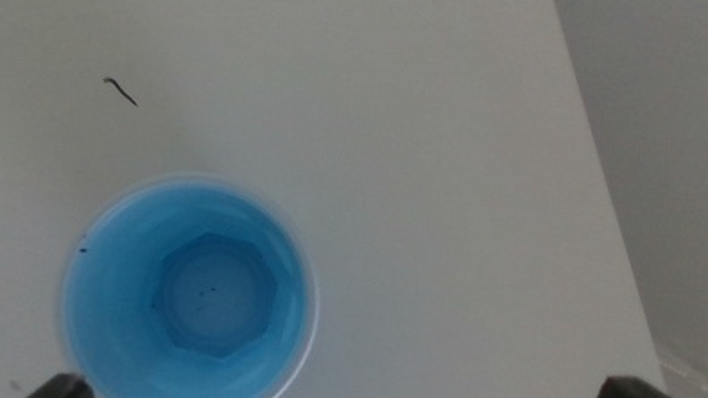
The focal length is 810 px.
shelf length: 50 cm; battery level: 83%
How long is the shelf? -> 50 cm
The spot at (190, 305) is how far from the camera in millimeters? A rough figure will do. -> Looks like 305 mm.
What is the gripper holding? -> Nothing, it looks empty.
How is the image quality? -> The image is dim and slightly soft, with muted colours.
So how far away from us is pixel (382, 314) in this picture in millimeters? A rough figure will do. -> That's 312 mm.
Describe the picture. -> A round blue cup seen from above sits on a plain pale surface with a small dark squiggly mark nearby, and dark gripper tips show at the bottom edge.
